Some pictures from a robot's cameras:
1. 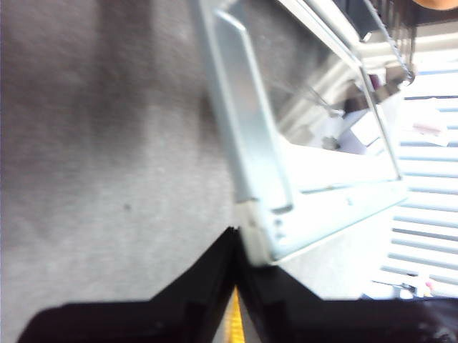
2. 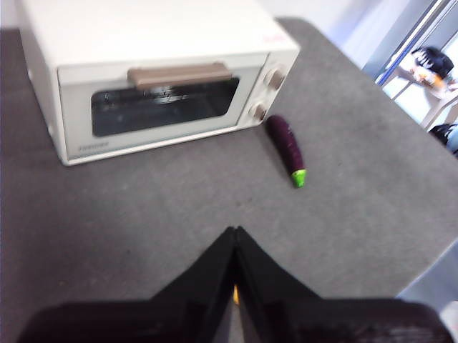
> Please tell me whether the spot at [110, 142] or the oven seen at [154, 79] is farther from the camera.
the spot at [110, 142]
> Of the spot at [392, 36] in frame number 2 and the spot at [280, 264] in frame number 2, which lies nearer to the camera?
the spot at [280, 264] in frame number 2
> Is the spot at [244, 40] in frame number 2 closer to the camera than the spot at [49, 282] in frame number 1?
no
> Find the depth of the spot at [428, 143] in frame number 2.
84.3 cm
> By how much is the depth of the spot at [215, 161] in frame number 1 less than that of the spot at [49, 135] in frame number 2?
28.4 cm
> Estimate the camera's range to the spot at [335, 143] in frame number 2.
72.4 cm
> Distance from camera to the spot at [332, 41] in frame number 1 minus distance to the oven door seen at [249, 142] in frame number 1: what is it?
20.4 cm
